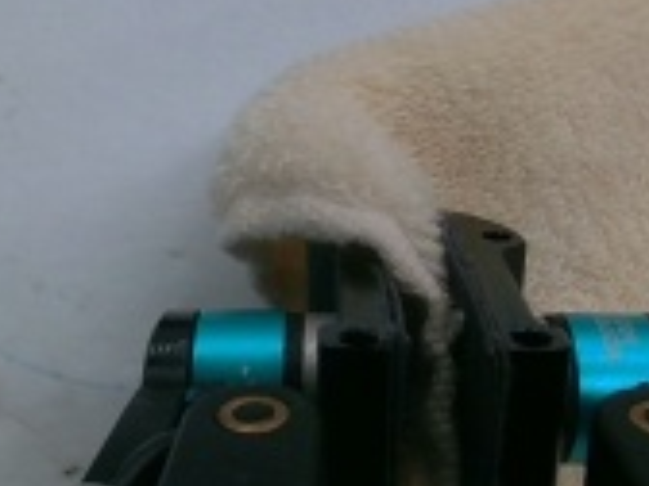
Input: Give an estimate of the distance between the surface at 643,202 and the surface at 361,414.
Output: Approximately 5.9cm.
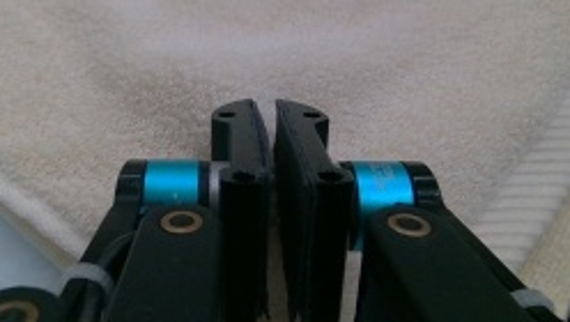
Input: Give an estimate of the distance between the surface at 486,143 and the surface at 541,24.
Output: Approximately 5.8cm.
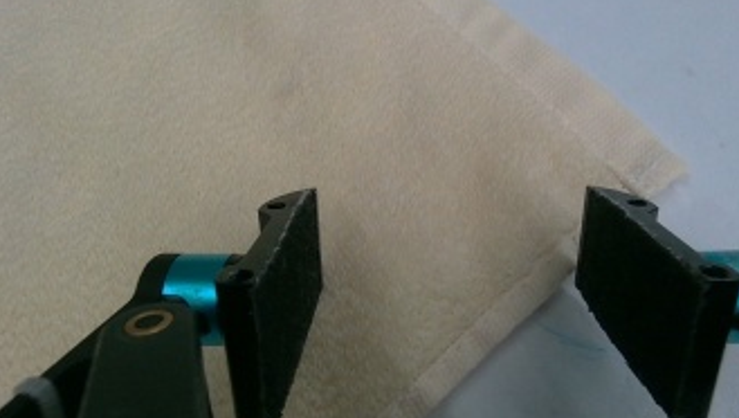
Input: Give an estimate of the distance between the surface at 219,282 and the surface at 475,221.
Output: Approximately 6.7cm.
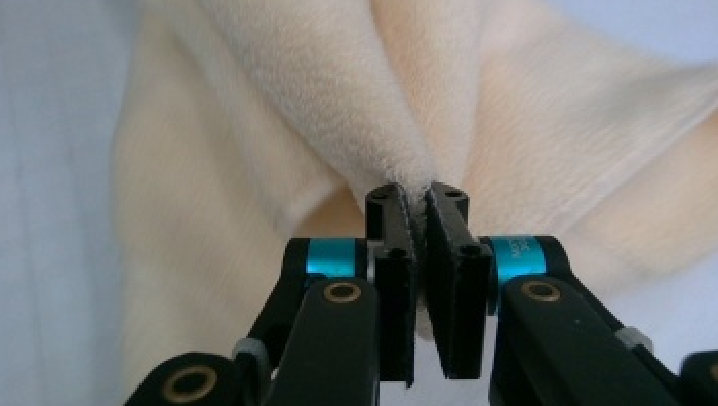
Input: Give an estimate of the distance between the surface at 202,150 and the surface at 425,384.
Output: Approximately 13.4cm.
